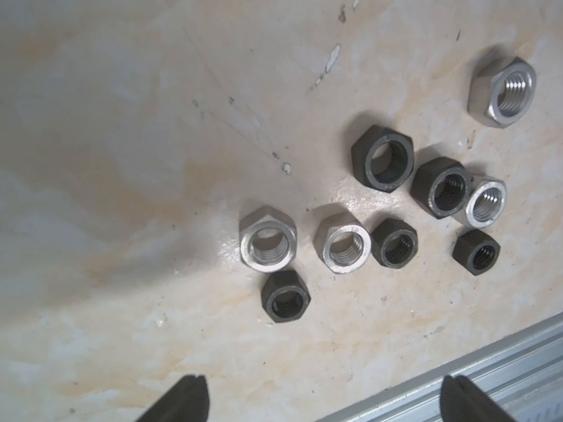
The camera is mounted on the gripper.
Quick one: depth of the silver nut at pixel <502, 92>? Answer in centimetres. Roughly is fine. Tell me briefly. About 12 centimeters from the camera.
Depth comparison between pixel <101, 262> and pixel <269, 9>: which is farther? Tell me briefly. Pixel <101, 262>, by depth.
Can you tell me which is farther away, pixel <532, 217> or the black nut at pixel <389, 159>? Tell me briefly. Pixel <532, 217> is further.
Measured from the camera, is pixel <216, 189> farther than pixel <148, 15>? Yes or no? Yes.
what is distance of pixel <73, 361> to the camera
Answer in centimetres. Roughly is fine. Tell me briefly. It's roughly 14 centimeters from the lens.
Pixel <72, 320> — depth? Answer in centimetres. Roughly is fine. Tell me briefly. Its depth is about 13 centimeters.
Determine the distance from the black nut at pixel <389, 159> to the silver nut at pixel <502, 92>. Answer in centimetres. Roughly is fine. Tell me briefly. I get 6 centimeters.
